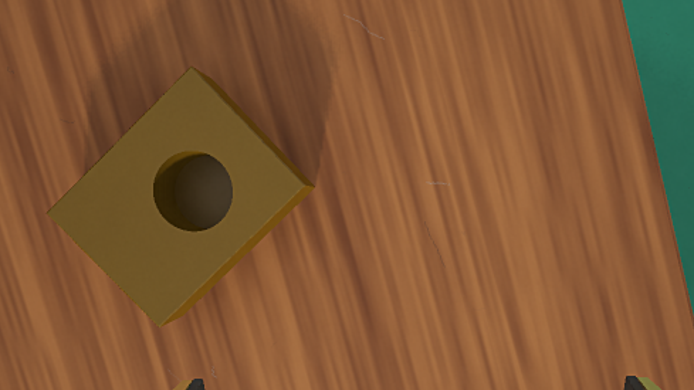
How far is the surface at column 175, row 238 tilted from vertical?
about 90 degrees
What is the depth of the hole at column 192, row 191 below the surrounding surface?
about 0.02 m
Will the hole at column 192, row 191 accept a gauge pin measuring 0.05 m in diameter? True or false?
false
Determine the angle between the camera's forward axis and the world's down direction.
about 6 degrees
